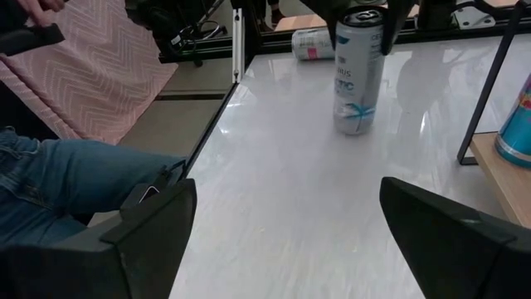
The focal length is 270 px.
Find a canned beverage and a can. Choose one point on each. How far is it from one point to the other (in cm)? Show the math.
Canned beverage: pixel (312, 48), depth ≈ 51.0 cm
Can: pixel (360, 59), depth ≈ 29.6 cm
Gap in the image plane ≈ 9.3 cm
Depth gap = 51.0 - 29.6 = 21.4 cm
Total distance = √(gap in the image plane² + depth gap²) = √(9.3² + 21.4²) = 23.3 cm
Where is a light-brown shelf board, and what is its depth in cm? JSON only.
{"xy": [509, 177], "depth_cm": 24.8}
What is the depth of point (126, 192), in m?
0.672
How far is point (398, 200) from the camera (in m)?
0.095
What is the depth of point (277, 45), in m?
0.601
